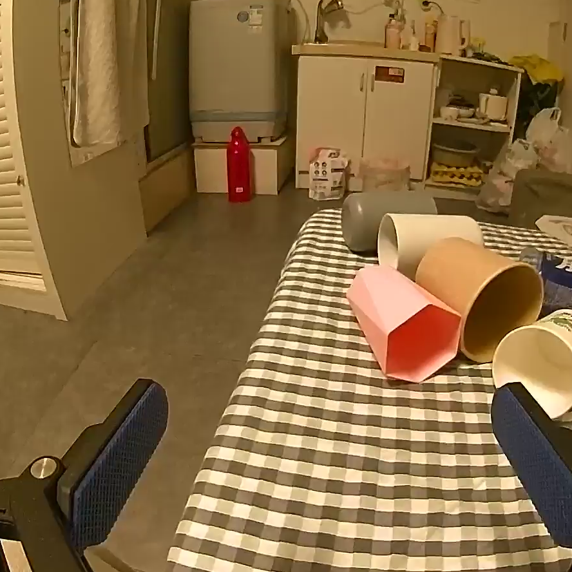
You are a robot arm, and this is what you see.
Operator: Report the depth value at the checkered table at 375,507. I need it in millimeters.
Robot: 194 mm.
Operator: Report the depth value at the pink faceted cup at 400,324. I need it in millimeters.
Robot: 256 mm.
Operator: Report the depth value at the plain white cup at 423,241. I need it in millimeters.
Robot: 372 mm.
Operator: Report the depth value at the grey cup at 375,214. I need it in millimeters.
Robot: 430 mm.
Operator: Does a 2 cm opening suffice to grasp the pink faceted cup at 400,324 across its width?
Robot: No.
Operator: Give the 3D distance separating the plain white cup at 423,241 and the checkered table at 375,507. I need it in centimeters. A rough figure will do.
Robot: 25 cm.
